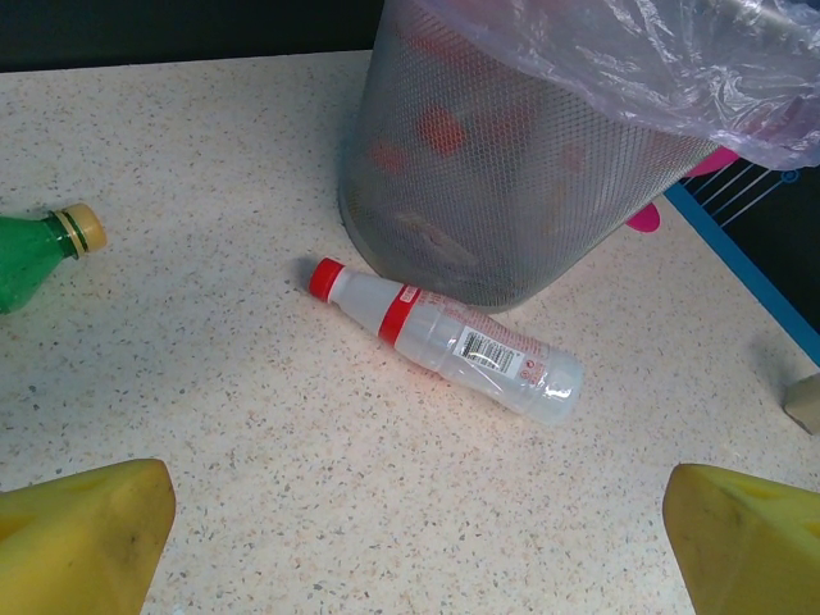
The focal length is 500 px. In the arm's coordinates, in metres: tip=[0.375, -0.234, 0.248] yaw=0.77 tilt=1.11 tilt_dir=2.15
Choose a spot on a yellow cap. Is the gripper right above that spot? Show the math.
Yellow cap: pixel (83, 227)
Going straight down, the gripper lands at: (267, 590)
Error right in the image ≈ -0.146 m
Error up in the image ≈ 0.183 m
Image right, in the arm's axes = (cos(yaw), sin(yaw)) = (cos(0.77), sin(0.77)) = (0.718, 0.696)
Image up, in the arm's axes = (-sin(yaw), cos(yaw)) = (-0.696, 0.718)
Move = error right · image right + error up · image up = -0.146 · (0.718, 0.696) + 0.183 · (-0.696, 0.718) = (-0.232, 0.030) m
Target = tip + move = (0.375, -0.234) + (-0.232, 0.030) = (0.143, -0.204) m
Distance to move = √((-0.232)² + 0.030²) = 0.234 m
Lined up (within 0.02 m)? 0.234 ≥ 0.02, so no
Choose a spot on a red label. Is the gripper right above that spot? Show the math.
Red label: pixel (405, 300)
Going straight down, the gripper lands at: (267, 590)
Error right in the image ≈ 0.060 m
Error up in the image ≈ 0.178 m
Image right, in the arm's axes = (cos(yaw), sin(yaw)) = (cos(0.77), sin(0.77)) = (0.718, 0.696)
Image up, in the arm's axes = (-sin(yaw), cos(yaw)) = (-0.696, 0.718)
Move = error right · image right + error up · image up = 0.060 · (0.718, 0.696) + 0.178 · (-0.696, 0.718) = (-0.081, 0.170) m
Target = tip + move = (0.375, -0.234) + (-0.081, 0.170) = (0.294, -0.064) m
Distance to move = √((-0.081)² + 0.170²) = 0.188 m
Lined up (within 0.02 m)? 0.188 ≥ 0.02, so no
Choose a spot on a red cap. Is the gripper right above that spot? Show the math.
Red cap: pixel (328, 269)
Going straight down, the gripper lands at: (267, 590)
Error right in the image ≈ 0.006 m
Error up in the image ≈ 0.202 m
Image right, in the arm's axes = (cos(yaw), sin(yaw)) = (cos(0.77), sin(0.77)) = (0.718, 0.696)
Image up, in the arm's axes = (-sin(yaw), cos(yaw)) = (-0.696, 0.718)
Move = error right · image right + error up · image up = 0.006 · (0.718, 0.696) + 0.202 · (-0.696, 0.718) = (-0.136, 0.149) m
Target = tip + move = (0.375, -0.234) + (-0.136, 0.149) = (0.239, -0.085) m
Distance to move = √((-0.136)² + 0.149²) = 0.202 m
Lined up (within 0.02 m)? 0.202 ≥ 0.02, so no
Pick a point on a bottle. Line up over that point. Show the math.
Bottle: pixel (533, 378)
Going straight down, the gripper lands at: (267, 590)
Error right in the image ≈ 0.149 m
Error up in the image ≈ 0.128 m
Image right, in the arm's axes = (cos(yaw), sin(yaw)) = (cos(0.77), sin(0.77)) = (0.718, 0.696)
Image up, in the arm's axes = (-sin(yaw), cos(yaw)) = (-0.696, 0.718)
Move = error right · image right + error up · image up = 0.149 · (0.718, 0.696) + 0.128 · (-0.696, 0.718) = (0.018, 0.196) m
Target = tip + move = (0.375, -0.234) + (0.018, 0.196) = (0.393, -0.038) m
Distance to move = √(0.018² + 0.196²) = 0.197 m
Lined up to begin with (within 0.02 m)? 0.197 ≥ 0.02, so no
